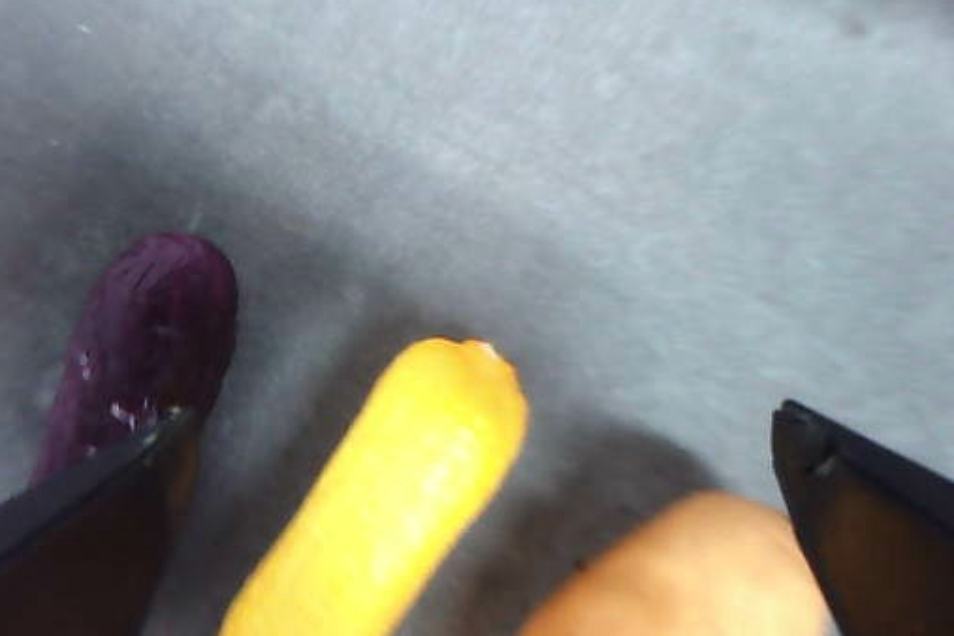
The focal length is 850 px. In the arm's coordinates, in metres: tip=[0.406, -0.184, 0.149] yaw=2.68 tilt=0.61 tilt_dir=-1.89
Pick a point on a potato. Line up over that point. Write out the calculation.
Potato: at (670, 606)
Where the gripper would land: (534, 454)
Error right in the image ≈ 0.020 m
Error up in the image ≈ -0.015 m
Image right, in the arm's axes = (cos(yaw), sin(yaw)) = (cos(2.68), sin(2.68)) = (-0.895, 0.445)
Image up, in the arm's axes = (-sin(yaw), cos(yaw)) = (-0.445, -0.895)
Move = error right × image right + error up × image up = 0.020 × (-0.895, 0.445) + (-0.015) × (-0.445, -0.895) = (-0.011, 0.022) m
New position = tip + move = (0.406, -0.184) + (-0.011, 0.022) = (0.395, -0.162) m
Distance to move = √((-0.011)² + 0.022²) = 0.025 m
Lined up before the move (within 0.02 m)? 0.025 ≥ 0.02, so no
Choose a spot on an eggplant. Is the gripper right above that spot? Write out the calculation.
Eggplant: at (147, 345)
Where the gripper would land: (534, 454)
Error right in the image ≈ -0.105 m
Error up in the image ≈ 0.029 m
Image right, in the arm's axes = (cos(yaw), sin(yaw)) = (cos(2.68), sin(2.68)) = (-0.895, 0.445)
Image up, in the arm's axes = (-sin(yaw), cos(yaw)) = (-0.445, -0.895)
Move = error right × image right + error up × image up = -0.105 × (-0.895, 0.445) + 0.029 × (-0.445, -0.895) = (0.081, -0.073) m
New position = tip + move = (0.406, -0.184) + (0.081, -0.073) = (0.487, -0.257) m
Distance to move = √(0.081² + (-0.073)²) = 0.109 m
Lined up (within 0.02 m)? 0.109 ≥ 0.02, so no
